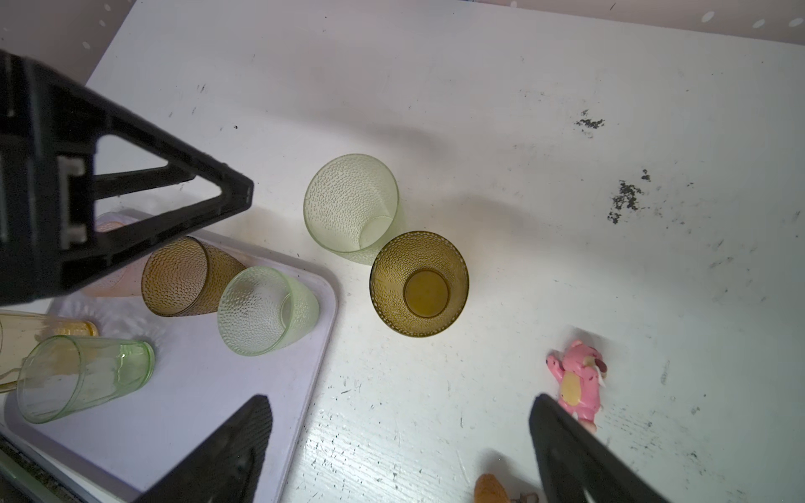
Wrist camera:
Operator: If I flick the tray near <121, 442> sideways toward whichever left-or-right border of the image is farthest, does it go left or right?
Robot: Right.
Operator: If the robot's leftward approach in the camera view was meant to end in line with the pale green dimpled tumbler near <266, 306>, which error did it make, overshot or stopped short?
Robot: Stopped short.
